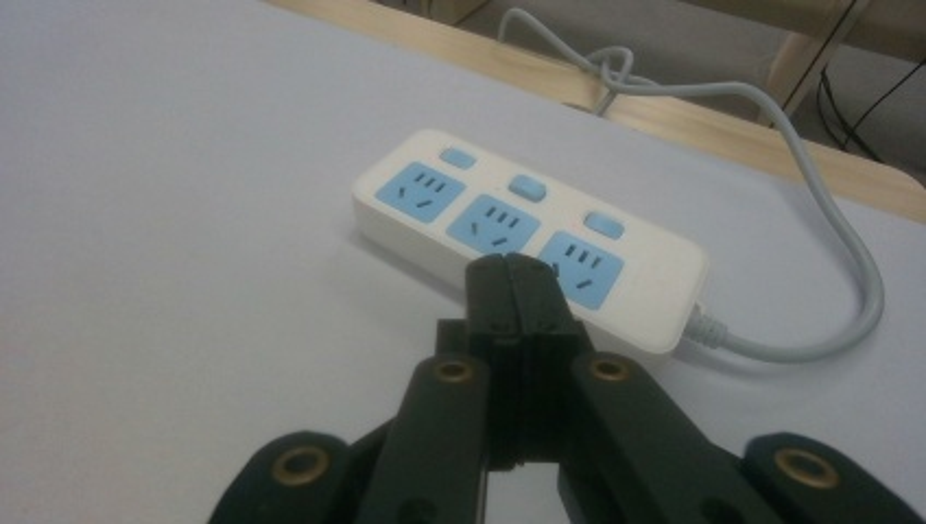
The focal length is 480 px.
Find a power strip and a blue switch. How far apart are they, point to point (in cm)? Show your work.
Power strip: pixel (450, 204), depth ≈ 23.0 cm
Blue switch: pixel (603, 223), depth ≈ 22.7 cm
Gap in the image plane ≈ 7.4 cm
Depth gap = 23.0 − 22.7 = 0.3 cm
Total distance = √(gap in the image plane² + depth gap²) = √(7.4² + 0.3²) = 7.4 cm
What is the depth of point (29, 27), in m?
0.375
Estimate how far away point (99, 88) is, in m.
0.328
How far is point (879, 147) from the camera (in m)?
1.357
